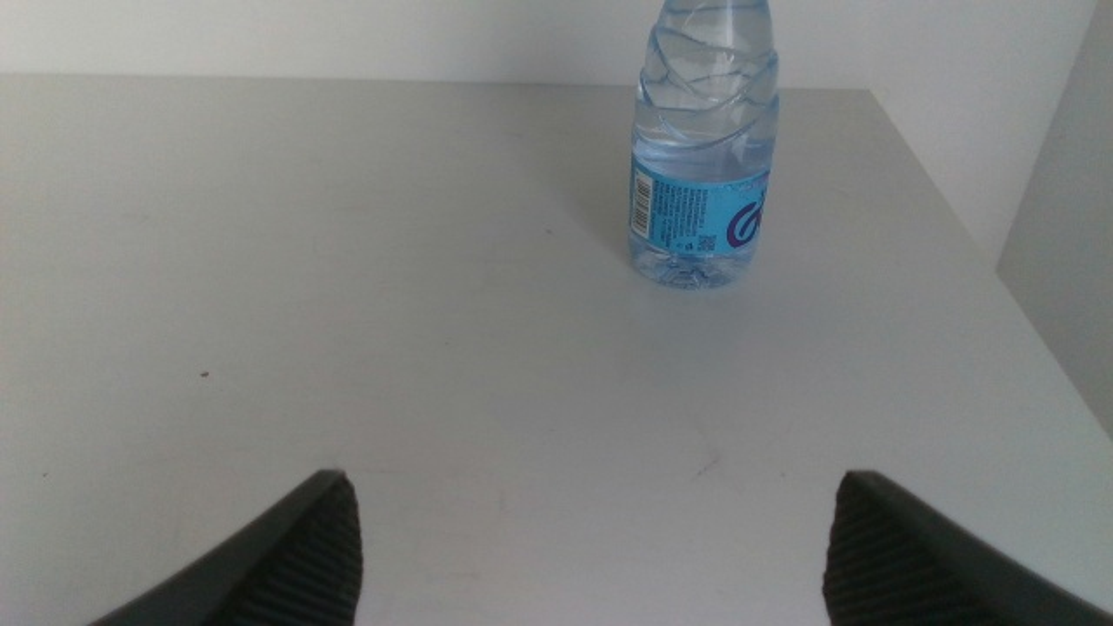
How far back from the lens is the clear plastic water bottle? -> 33.7 cm.
